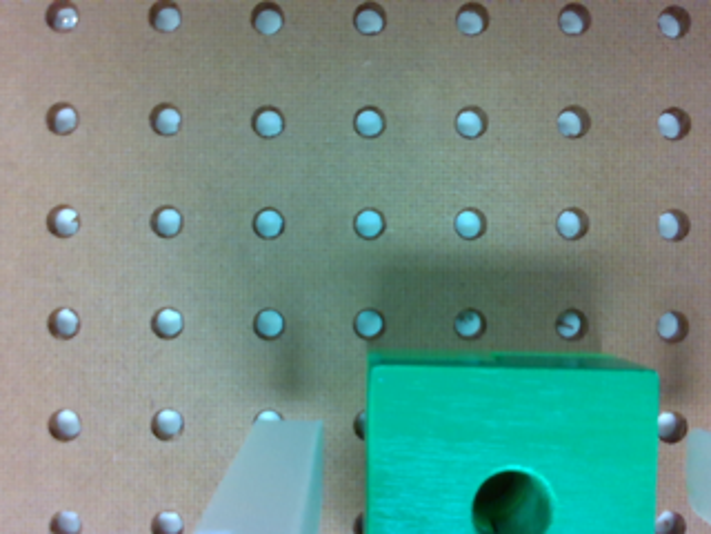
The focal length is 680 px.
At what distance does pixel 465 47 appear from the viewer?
166 millimetres

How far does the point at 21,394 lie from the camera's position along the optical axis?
165 mm

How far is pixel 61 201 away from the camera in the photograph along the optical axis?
164 mm

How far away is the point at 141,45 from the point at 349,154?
56 millimetres

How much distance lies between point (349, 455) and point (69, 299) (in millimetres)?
77

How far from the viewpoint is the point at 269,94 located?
16.5 centimetres

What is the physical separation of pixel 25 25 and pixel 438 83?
100 mm

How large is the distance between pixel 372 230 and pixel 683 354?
8.2cm

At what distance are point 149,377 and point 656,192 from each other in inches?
5.14

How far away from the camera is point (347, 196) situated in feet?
0.543

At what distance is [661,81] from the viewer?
0.548 ft

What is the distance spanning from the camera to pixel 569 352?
16.6cm

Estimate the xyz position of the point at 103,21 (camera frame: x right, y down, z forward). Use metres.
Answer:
(-0.060, -0.058, 0.164)

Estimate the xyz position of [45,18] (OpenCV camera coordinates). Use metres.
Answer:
(-0.074, -0.059, 0.164)

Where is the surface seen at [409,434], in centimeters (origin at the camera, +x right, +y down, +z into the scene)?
(1.1, 3.4, 13.5)

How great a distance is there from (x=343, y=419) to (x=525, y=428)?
0.048 metres

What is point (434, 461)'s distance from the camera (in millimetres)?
136

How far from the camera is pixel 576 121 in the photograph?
16.8 cm
